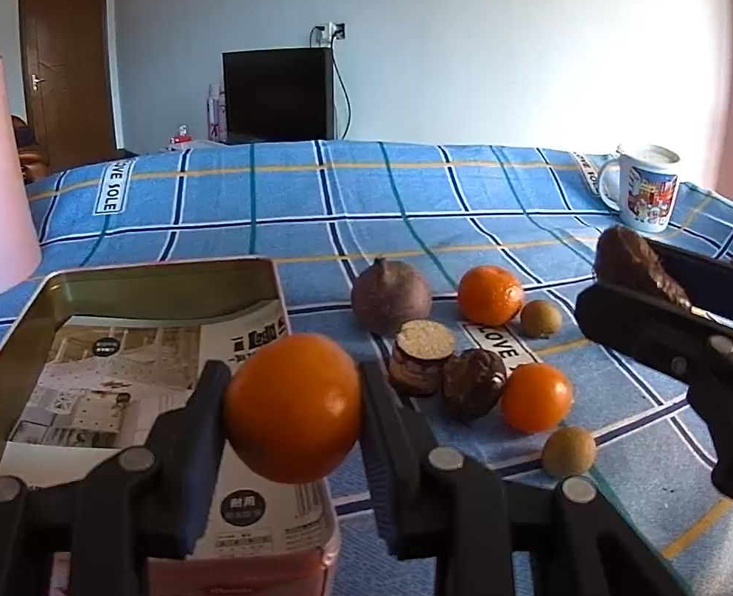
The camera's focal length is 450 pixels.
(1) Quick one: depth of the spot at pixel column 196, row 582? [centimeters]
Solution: That's 10.5cm.
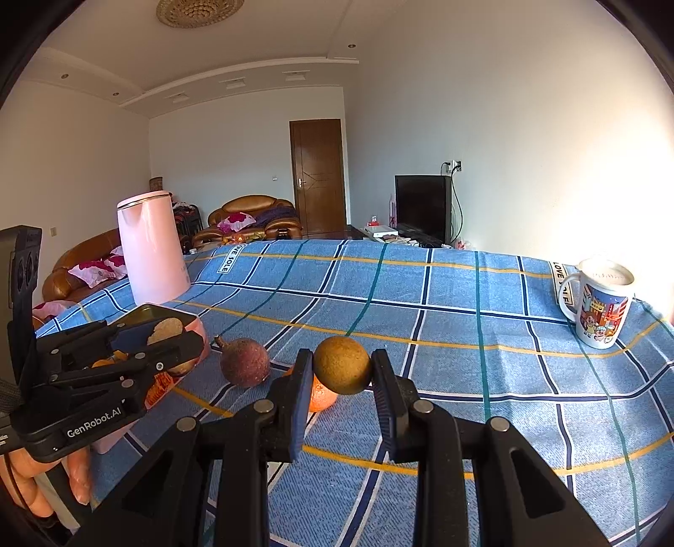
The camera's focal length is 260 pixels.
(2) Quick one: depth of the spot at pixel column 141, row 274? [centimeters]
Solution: That's 39.1cm.
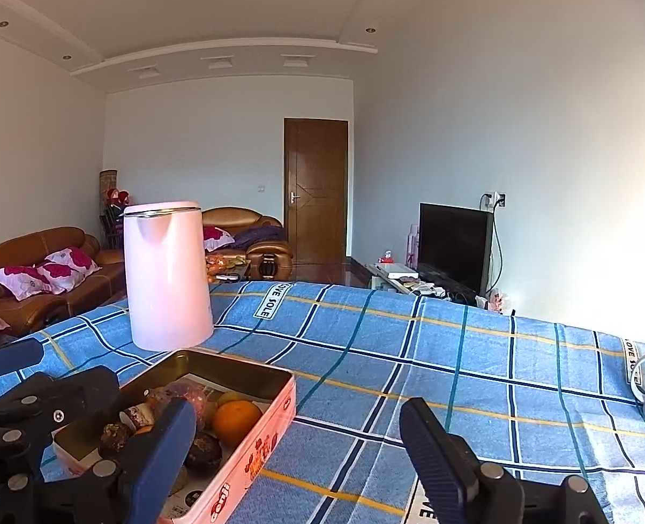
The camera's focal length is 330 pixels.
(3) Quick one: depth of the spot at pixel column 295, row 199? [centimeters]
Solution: That's 447.4cm.
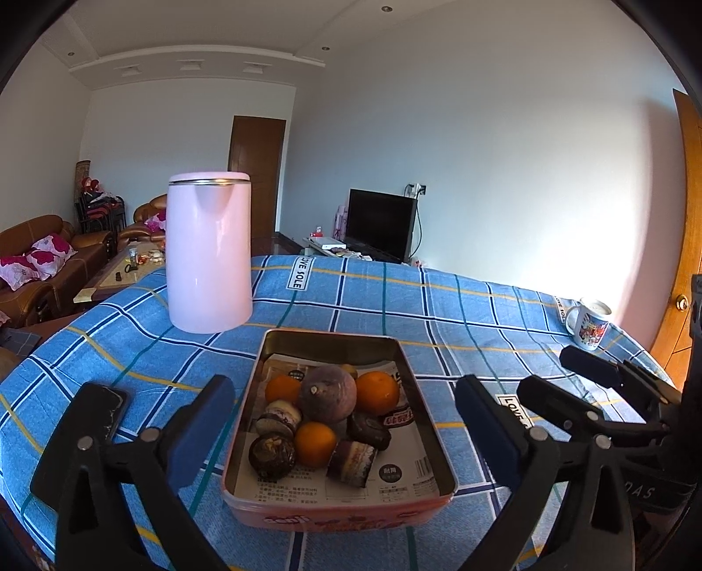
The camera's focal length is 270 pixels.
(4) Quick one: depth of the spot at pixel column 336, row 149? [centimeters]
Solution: That's 262.1cm.
